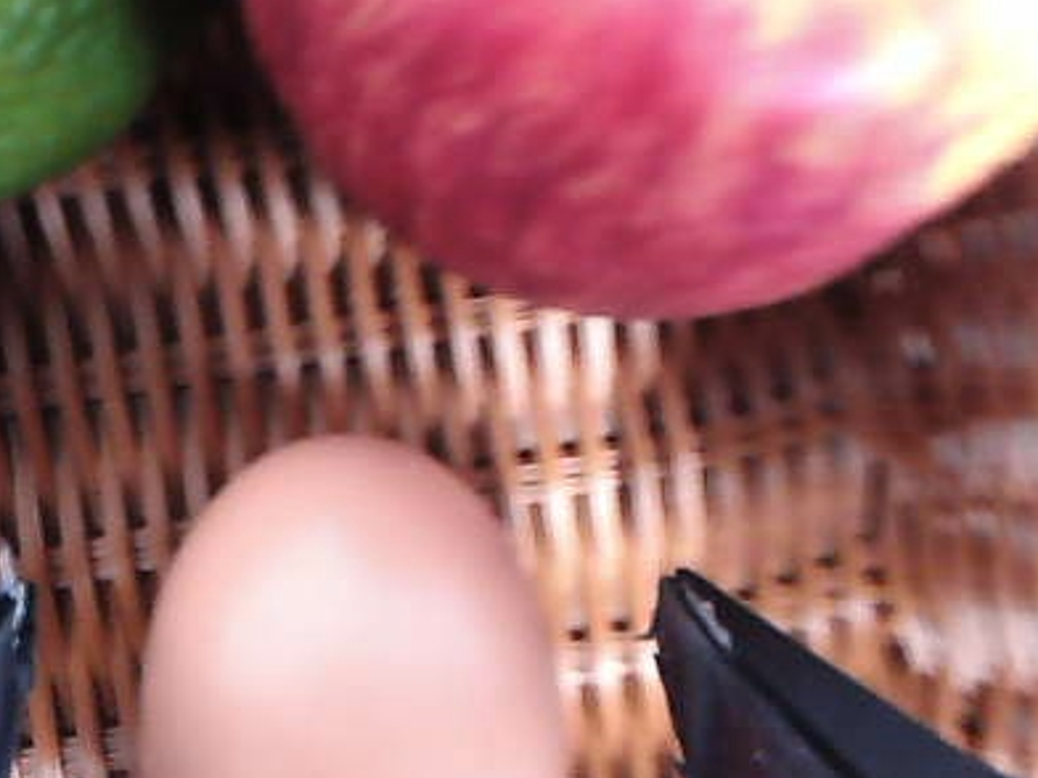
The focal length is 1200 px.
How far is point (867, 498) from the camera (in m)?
0.143
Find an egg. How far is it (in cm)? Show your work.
Location: (353, 736)
Opposite edges: (141, 698), (560, 698)
Apparent size = 560 − 141 = 419 px
Physical size ≈ 4.1 cm
Distance = focal length × physical size / apparent size = 1200 × 4.1 / 419 = 11.7 cm
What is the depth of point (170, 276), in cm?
14.3
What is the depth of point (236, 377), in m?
0.144
